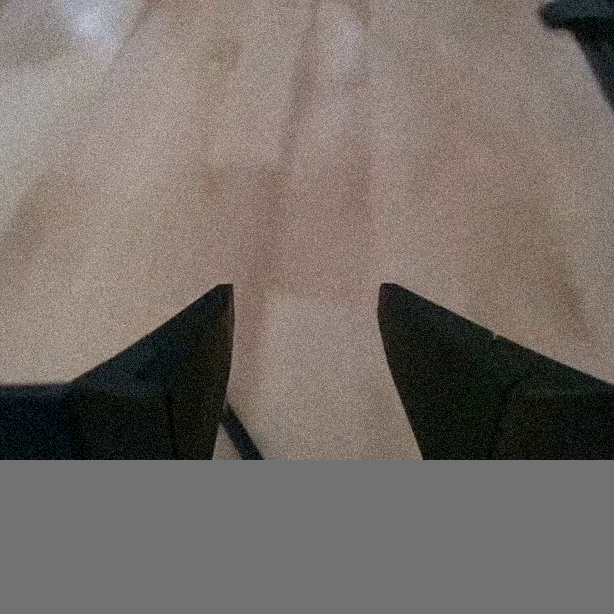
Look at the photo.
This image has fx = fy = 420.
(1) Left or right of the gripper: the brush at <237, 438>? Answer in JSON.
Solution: {"result": "left"}
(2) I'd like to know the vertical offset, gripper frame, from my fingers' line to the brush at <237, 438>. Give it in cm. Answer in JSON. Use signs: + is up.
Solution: {"up_cm": -6.9}
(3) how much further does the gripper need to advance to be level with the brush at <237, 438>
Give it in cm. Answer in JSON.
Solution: {"result_cm": 2.2}
